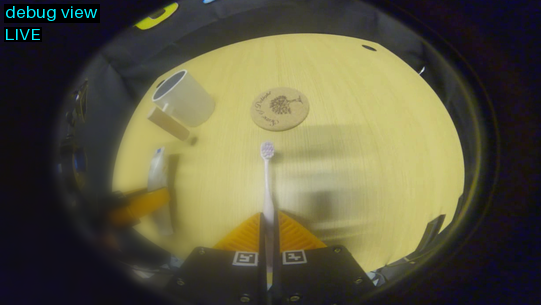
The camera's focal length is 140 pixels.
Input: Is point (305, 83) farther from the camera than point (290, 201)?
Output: Yep.
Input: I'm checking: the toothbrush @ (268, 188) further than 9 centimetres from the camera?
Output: Yep.
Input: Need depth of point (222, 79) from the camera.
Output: About 27.8 centimetres.
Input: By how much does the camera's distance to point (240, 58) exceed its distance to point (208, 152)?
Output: About 11.6 centimetres.
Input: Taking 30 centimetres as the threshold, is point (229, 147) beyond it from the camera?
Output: Nope.
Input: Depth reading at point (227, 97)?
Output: About 24.1 centimetres.
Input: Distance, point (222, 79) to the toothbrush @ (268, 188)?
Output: About 29.2 centimetres.
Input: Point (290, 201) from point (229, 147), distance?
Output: About 11.6 centimetres.
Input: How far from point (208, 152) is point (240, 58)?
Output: About 33.0 centimetres.
